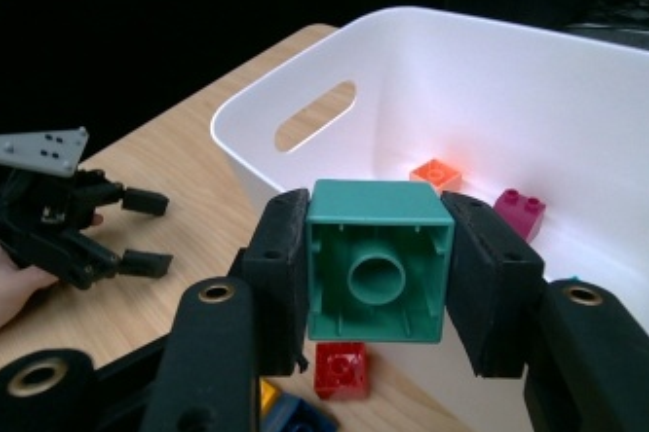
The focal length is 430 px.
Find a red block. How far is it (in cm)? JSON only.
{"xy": [340, 382], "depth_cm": 26.5}
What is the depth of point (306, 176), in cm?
33.3
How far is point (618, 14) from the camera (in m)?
1.743
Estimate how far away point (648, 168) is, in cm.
24.7
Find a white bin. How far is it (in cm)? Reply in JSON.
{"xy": [601, 125], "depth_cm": 25.4}
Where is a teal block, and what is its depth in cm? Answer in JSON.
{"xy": [394, 236], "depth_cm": 10.3}
